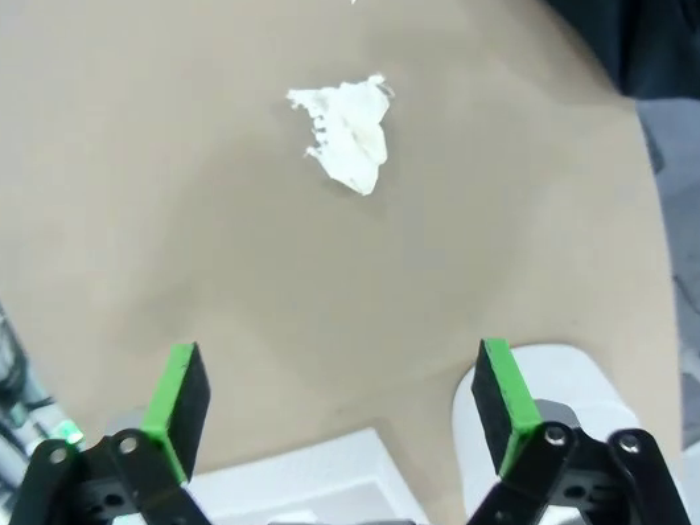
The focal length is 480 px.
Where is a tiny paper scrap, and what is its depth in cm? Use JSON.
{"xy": [348, 111], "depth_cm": 32.4}
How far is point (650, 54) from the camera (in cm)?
25.8
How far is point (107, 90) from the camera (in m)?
0.320
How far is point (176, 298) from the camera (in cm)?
36.5
